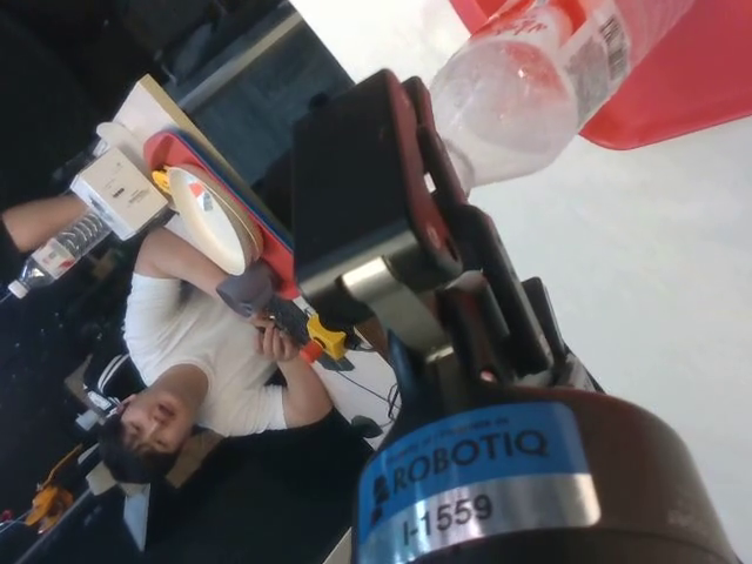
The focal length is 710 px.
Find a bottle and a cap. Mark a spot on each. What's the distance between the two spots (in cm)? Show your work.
Bottle: at (53, 259), depth ≈ 136.4 cm
Cap: at (19, 290), depth ≈ 137.2 cm
Difference in the image plane ≈ 9.1 cm
Depth difference = 137.2 - 136.4 = 0.8 cm
Total distance = √(difference in the image plane² + depth difference²) = √(9.1² + 0.8²) = 9.1 cm
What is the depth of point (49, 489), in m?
2.923
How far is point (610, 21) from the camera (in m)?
0.313
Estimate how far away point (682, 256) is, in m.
0.563
